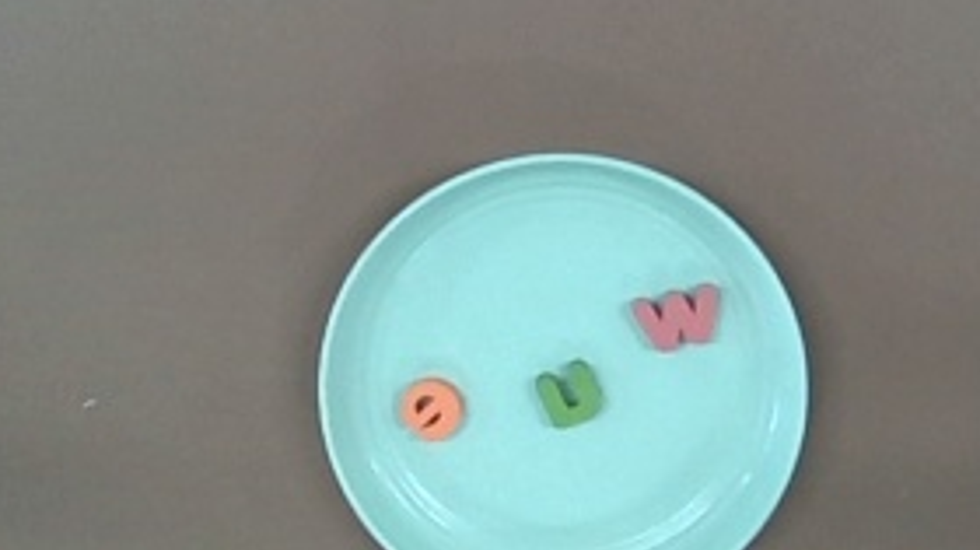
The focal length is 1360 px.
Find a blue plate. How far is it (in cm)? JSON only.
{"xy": [509, 278], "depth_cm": 55.9}
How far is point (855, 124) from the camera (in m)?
0.550
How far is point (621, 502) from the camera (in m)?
0.577
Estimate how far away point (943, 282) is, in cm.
56.0
